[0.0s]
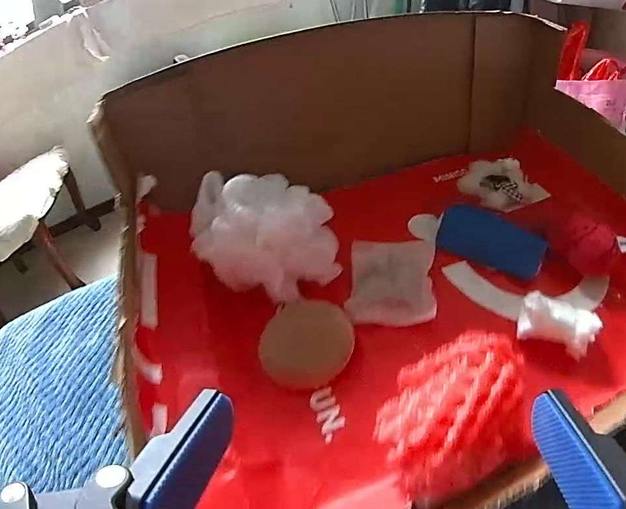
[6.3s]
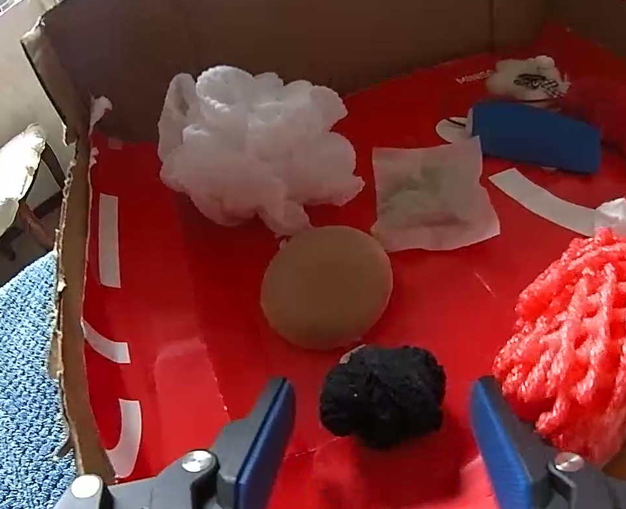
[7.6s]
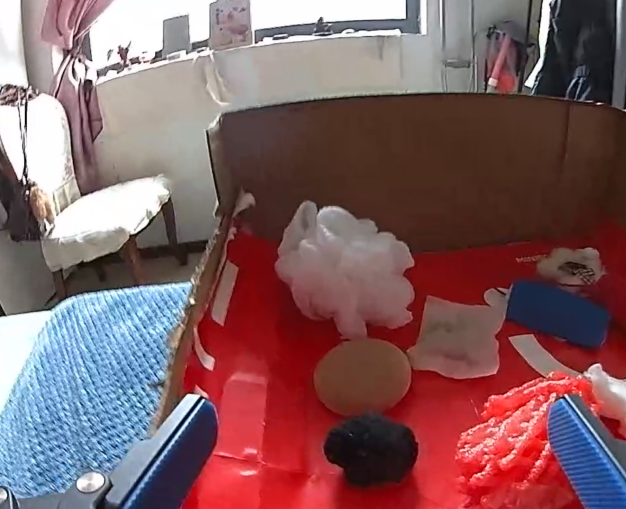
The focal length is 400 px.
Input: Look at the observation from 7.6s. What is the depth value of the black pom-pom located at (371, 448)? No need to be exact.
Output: 6 inches
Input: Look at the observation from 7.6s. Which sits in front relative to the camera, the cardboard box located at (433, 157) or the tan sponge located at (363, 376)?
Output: The tan sponge
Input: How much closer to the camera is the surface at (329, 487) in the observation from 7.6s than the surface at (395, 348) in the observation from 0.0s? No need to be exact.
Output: 2 inches
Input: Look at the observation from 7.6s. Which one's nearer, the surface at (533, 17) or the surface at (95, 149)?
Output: The surface at (533, 17)
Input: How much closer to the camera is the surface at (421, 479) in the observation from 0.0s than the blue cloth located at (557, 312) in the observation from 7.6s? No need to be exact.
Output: 4 inches
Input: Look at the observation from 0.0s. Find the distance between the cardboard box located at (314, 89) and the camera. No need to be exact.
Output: 11 inches
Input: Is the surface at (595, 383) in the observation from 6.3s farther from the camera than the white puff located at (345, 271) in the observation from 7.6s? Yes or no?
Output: No
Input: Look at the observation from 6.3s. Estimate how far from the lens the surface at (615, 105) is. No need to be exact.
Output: 7 inches
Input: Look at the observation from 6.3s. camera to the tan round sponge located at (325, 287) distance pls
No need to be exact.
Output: 6 inches
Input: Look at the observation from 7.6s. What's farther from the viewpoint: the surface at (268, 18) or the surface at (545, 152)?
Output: The surface at (268, 18)
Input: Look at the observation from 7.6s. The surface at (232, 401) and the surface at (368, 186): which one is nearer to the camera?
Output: The surface at (232, 401)
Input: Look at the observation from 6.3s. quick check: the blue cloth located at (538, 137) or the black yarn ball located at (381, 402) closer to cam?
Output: The black yarn ball
